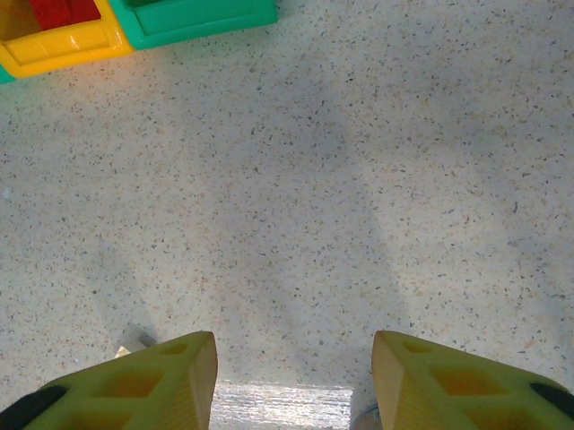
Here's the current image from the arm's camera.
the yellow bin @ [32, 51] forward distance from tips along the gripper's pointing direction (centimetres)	25.2
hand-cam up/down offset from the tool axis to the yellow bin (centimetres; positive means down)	-6.9
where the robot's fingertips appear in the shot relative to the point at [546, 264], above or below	below
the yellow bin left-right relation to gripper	left
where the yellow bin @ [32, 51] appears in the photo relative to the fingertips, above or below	above
